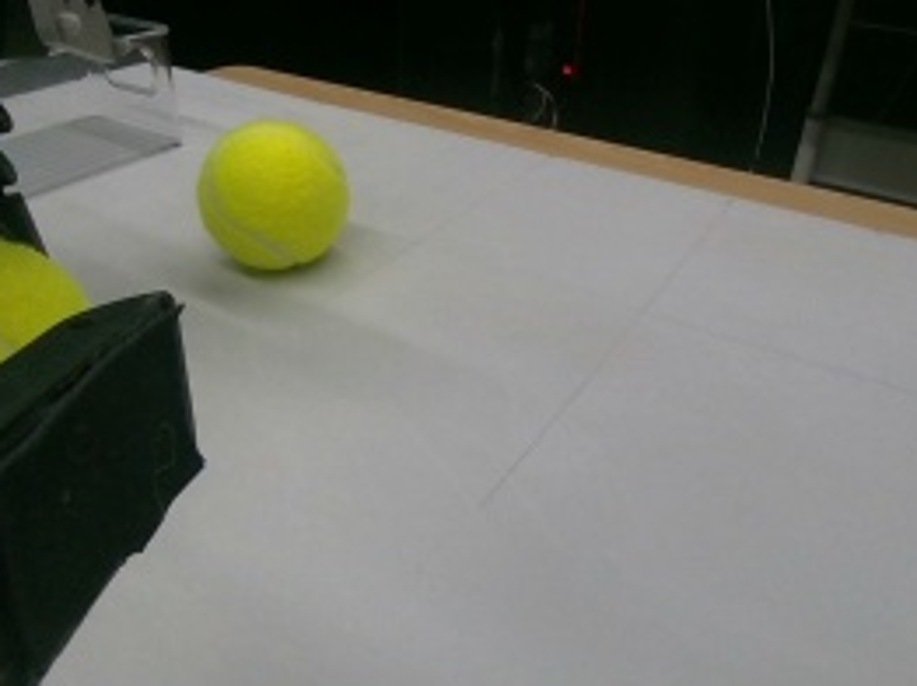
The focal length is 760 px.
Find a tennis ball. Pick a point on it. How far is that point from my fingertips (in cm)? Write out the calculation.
Where the fingertips would meet: pixel (559, 341), depth ≈ 11.2 cm
Tennis ball: pixel (271, 183), depth ≈ 31.5 cm
Ahead = object depth − fingertip depth = 31.5 − 11.2 = 20.3 cm
Right of the fingertips ≈ -10.3 cm
Down from the fingertips ≈ -5.3 cm
Straight-line distance = √(ahead² + right² + down²) = √(20.3² + (-10.3)² + (-5.3)²) = 23.4 cm
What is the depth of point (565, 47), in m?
1.983
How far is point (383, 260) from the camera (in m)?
0.361
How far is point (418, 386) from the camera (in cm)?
27.9
